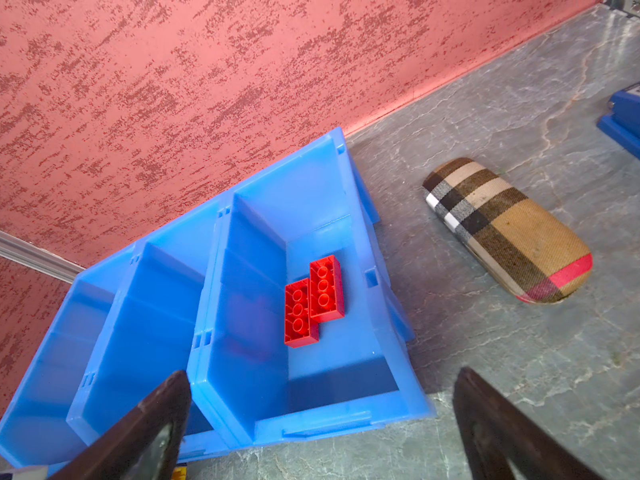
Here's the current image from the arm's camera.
Q1. What's the horizontal offset of the plaid case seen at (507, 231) from the tool tip in this view?
A) right: 16.1 centimetres
B) left: 16.1 centimetres
A1. A) right: 16.1 centimetres

Q2. Report the distance the plaid case lies ahead of the fingertips along the gripper's heading.
A) 13.9 centimetres
B) 6.8 centimetres
A2. A) 13.9 centimetres

